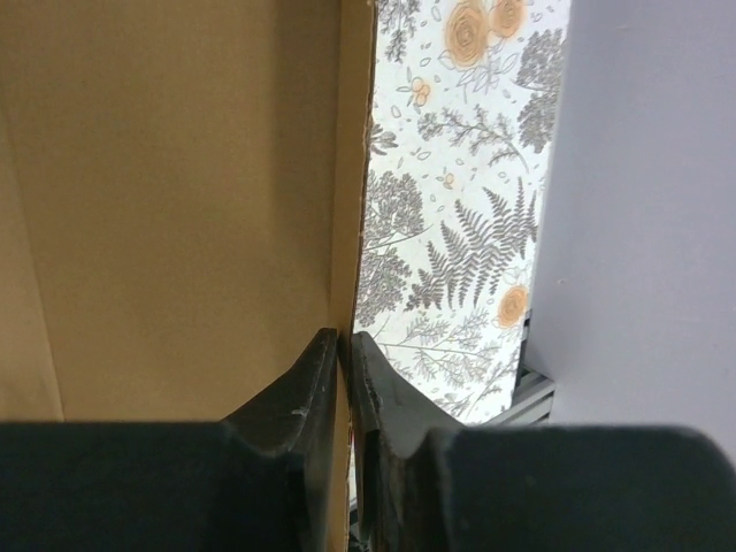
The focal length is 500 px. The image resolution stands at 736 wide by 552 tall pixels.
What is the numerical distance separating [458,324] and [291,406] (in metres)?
0.34

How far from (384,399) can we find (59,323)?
0.556 ft

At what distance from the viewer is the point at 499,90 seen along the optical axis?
0.36 metres

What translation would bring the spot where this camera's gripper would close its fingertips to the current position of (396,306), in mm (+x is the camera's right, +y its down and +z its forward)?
(27, 2, 215)

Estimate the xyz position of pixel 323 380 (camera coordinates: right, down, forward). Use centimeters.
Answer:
(-0.9, 2.2, 10.4)

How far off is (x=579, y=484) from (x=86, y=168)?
194mm

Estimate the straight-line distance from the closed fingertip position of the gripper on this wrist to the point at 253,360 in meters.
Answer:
0.05

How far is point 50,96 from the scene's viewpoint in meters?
0.17

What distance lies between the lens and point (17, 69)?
0.17m

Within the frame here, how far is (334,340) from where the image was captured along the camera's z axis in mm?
133

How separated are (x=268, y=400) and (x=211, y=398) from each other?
0.372 ft

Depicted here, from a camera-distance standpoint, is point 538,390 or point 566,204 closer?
point 566,204

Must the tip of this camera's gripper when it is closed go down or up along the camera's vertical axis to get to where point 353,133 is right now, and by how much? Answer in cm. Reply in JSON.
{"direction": "up", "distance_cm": 6.3}

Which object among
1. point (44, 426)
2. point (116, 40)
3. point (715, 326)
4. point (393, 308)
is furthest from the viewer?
point (715, 326)

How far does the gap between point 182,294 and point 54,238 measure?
5.6 centimetres

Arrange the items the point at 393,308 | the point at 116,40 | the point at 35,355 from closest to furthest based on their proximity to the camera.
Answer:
the point at 116,40 → the point at 35,355 → the point at 393,308

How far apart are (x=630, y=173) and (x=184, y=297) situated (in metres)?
0.40

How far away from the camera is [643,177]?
0.43 m

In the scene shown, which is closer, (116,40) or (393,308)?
(116,40)

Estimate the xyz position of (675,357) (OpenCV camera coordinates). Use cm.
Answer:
(27.3, 7.2, 45.1)

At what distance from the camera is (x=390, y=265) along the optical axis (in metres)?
0.35

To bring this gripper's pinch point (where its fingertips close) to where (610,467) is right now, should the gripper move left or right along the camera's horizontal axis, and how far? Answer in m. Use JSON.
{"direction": "right", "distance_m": 0.023}

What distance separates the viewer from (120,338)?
195 mm

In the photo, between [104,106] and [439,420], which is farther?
[104,106]

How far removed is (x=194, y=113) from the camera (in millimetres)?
167

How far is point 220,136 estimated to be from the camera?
0.551ft

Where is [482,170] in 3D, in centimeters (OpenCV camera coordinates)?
(8.5, -7.8, 37.6)
